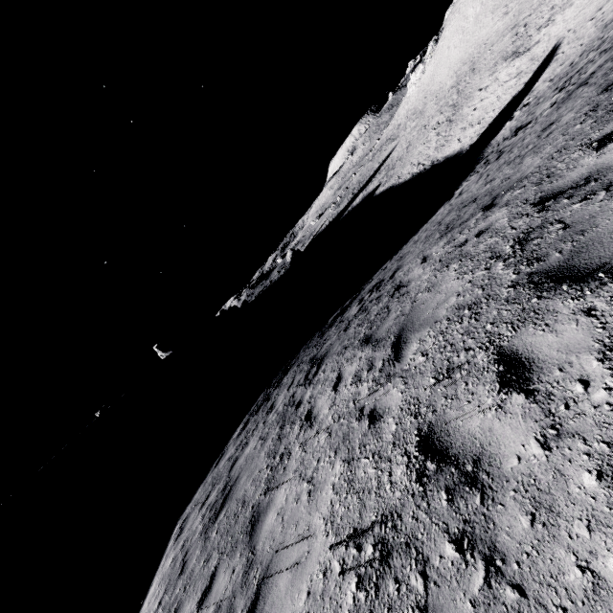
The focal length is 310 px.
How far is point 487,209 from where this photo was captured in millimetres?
6734

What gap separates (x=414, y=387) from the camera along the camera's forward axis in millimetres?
3904

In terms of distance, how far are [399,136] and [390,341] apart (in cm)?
7691

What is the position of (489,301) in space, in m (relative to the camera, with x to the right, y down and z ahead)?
(2.28, -0.07, 3.80)

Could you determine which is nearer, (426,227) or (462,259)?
(462,259)

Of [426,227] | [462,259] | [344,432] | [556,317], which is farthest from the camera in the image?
[426,227]

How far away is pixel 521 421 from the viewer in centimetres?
241

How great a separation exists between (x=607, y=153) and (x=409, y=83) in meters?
93.9

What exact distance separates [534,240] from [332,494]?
13.7ft

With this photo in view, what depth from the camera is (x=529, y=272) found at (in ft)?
11.8

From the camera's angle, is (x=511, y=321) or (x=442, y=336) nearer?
(x=511, y=321)

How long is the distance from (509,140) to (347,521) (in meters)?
19.4

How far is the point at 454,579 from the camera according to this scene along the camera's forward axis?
2.08m

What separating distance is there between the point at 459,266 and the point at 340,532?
4545 millimetres

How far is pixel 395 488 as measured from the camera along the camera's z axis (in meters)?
3.04

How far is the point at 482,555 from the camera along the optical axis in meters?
2.04

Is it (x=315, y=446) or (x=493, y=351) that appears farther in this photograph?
(x=315, y=446)

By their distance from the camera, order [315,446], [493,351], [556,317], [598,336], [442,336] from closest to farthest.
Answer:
[598,336], [556,317], [493,351], [442,336], [315,446]

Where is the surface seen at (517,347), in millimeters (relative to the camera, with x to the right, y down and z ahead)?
(2016, 389, 2926)

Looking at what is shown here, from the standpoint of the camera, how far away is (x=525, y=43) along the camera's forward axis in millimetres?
29422

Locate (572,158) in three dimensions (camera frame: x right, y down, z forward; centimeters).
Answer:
(424, -236, 489)

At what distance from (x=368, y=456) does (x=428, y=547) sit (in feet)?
4.62

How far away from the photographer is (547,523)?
1854 millimetres
